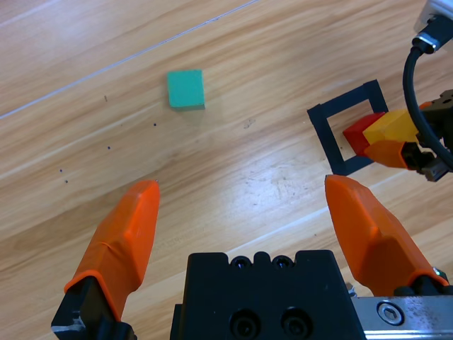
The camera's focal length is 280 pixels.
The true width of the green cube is 0.041 meters.
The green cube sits 0.319 meters from the camera.
